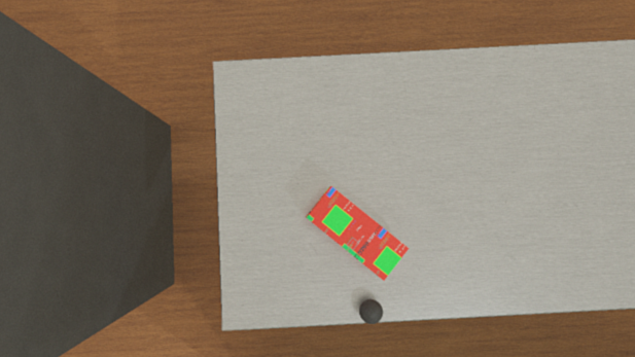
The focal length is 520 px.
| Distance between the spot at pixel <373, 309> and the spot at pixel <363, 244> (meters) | 0.120 |
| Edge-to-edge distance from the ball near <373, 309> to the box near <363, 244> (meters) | 0.041 |
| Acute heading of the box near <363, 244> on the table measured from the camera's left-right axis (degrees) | 39 |
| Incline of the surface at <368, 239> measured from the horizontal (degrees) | 0 |
